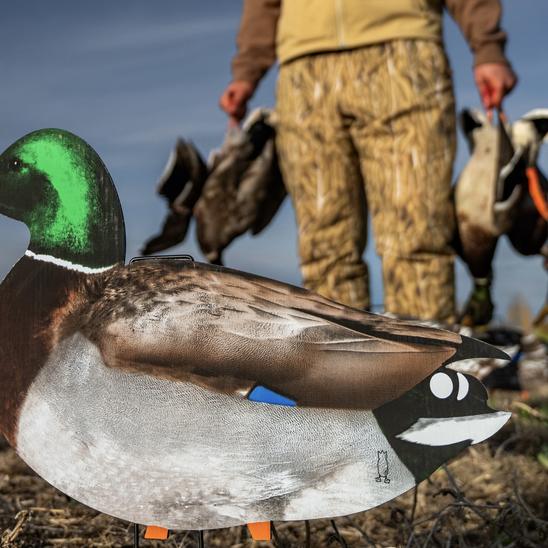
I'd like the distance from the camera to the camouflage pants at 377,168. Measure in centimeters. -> 250.6
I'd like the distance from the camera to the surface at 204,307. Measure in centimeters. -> 132.7
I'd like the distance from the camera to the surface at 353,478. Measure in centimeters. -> 133.0
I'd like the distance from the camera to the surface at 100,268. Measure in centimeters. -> 141.0
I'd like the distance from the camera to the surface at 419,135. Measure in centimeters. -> 243.5
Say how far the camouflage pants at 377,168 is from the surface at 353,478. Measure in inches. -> 51.1
